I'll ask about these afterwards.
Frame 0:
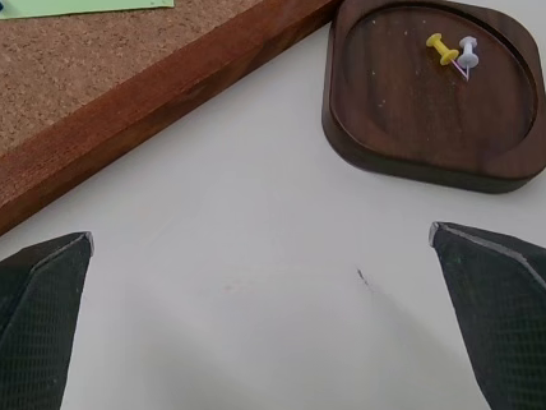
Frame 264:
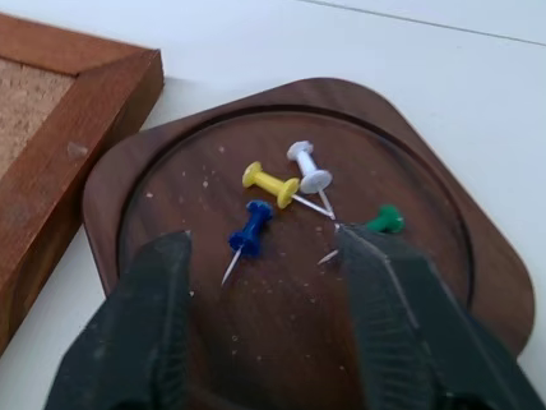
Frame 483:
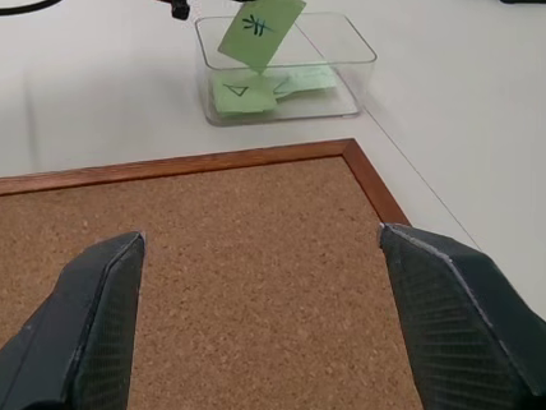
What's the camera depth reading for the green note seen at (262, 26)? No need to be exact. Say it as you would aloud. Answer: four hundred fifty-two millimetres
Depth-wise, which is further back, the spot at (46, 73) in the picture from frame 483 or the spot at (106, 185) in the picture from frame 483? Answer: the spot at (46, 73) in the picture from frame 483
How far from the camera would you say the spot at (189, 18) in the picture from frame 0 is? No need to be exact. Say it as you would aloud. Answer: two hundred one millimetres
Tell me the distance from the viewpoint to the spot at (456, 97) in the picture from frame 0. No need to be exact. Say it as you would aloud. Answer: two hundred nine millimetres
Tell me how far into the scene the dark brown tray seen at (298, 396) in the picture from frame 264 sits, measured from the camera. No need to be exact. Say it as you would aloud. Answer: one hundred one millimetres
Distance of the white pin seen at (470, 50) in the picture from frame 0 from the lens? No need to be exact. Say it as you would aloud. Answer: two hundred fifteen millimetres
